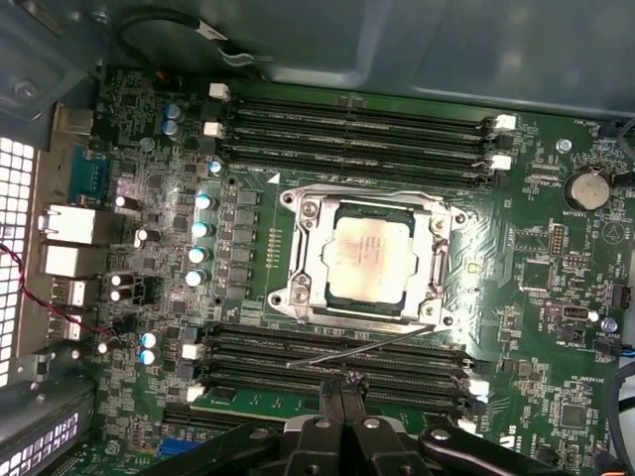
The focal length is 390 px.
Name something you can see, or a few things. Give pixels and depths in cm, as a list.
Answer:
- green motherboard (535,288): 21.6 cm
- cpu (374,256): 21.0 cm
- metal-framed socket (298,260): 21.5 cm
- thin metal lever (366,346): 21.5 cm

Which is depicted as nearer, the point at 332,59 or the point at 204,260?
the point at 332,59

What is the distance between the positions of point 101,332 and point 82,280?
3.0cm

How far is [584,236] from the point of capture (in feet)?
0.708

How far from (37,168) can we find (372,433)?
18.9cm

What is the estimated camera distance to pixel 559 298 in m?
0.216

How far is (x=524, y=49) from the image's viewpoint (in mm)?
160

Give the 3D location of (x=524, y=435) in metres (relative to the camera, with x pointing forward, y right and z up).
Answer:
(0.216, 0.115, -0.107)

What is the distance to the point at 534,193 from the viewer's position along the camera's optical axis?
8.52 inches

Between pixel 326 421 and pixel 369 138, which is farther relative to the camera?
pixel 369 138

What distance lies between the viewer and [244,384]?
0.706ft

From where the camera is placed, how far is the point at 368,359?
0.216m

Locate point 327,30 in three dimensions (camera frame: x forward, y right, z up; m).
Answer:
(0.167, 0.005, 0.091)

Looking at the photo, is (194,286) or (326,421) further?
(194,286)

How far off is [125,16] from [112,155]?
0.275ft

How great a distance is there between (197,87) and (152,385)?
0.169 metres

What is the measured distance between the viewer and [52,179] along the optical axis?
0.638 feet

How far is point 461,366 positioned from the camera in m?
0.208
